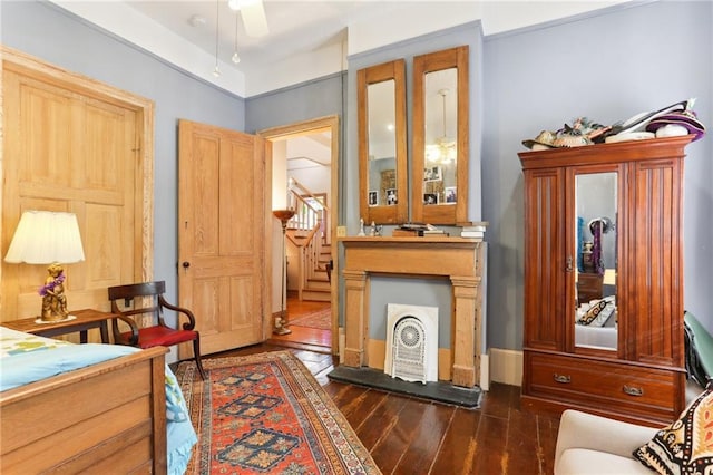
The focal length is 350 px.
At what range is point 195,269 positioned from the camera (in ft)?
11.3

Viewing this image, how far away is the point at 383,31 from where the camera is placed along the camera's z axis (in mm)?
3100

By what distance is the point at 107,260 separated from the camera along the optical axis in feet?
9.74

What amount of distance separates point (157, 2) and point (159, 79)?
2.05 feet

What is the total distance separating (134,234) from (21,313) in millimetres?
961

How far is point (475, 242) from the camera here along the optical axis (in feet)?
8.51

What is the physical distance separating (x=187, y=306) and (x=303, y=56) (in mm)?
2897

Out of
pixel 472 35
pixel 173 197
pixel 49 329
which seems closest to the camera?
pixel 49 329

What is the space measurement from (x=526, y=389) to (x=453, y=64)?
2.53 meters

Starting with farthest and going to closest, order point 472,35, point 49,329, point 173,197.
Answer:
1. point 173,197
2. point 472,35
3. point 49,329

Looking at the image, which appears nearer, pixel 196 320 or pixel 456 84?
pixel 456 84

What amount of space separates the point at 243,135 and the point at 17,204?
202 centimetres

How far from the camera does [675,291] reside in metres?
2.06

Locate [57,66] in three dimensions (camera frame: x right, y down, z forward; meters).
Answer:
(-2.17, -1.24, 2.50)

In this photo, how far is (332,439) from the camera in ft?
6.62

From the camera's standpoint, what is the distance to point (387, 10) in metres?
3.06

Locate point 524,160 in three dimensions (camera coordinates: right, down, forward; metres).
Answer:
(1.18, -0.55, 2.43)

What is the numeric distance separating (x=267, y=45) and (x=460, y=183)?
2468 mm

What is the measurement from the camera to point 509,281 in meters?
2.87

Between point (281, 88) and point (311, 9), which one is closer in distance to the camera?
point (311, 9)

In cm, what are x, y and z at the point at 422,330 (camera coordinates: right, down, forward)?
(54, 76, 283)

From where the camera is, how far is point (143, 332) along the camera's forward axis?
2.77m

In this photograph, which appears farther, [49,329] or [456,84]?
[456,84]
